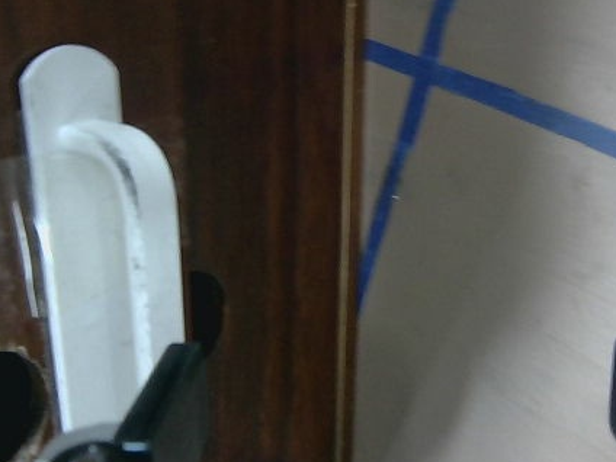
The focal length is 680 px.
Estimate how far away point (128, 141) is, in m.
0.181
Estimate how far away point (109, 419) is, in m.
0.216
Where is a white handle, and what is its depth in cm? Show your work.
Pixel: (105, 207)
Opposite edges: (40, 240), (175, 223)
Apparent size = sqrt((175 - 40)^2 + (240 - 223)^2) = 136 px
Actual size ≈ 4.0 cm
Distance from the camera = focal length * actual size / apparent size = 680 * 4.0 / 136 = 20.0 cm
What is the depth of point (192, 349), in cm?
13.8
